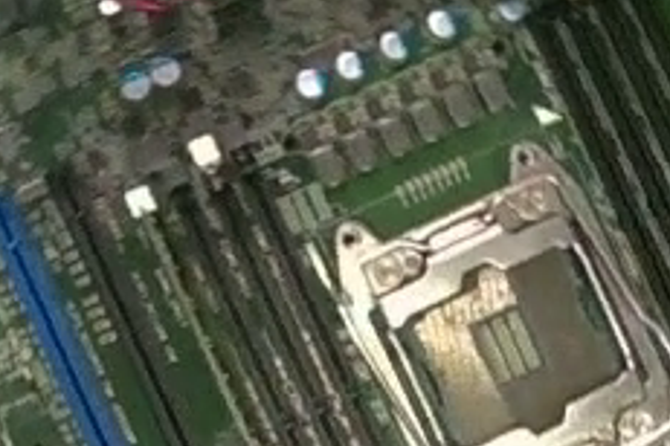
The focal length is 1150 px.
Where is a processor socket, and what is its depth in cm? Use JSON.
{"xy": [500, 322], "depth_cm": 33.4}
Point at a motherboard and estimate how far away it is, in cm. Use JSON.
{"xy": [352, 259], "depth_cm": 33.4}
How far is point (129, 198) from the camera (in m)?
0.314
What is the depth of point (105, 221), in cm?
33.5
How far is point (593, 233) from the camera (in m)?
0.332
